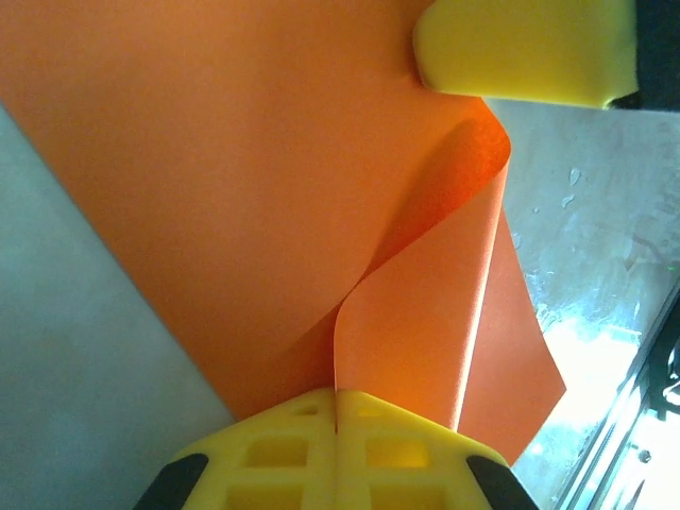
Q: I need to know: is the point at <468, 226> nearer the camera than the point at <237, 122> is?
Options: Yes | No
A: No
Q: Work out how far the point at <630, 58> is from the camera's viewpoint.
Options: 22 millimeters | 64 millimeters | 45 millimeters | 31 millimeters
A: 64 millimeters
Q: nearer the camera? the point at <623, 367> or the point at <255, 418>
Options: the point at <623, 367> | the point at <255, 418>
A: the point at <255, 418>
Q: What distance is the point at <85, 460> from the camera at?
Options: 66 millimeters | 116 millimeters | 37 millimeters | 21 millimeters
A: 66 millimeters
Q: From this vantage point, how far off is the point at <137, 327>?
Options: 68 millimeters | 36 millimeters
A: 68 millimeters
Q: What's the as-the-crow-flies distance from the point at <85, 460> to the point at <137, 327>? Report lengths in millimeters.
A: 22 millimeters
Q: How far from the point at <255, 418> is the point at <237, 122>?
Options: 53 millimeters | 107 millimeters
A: 53 millimeters
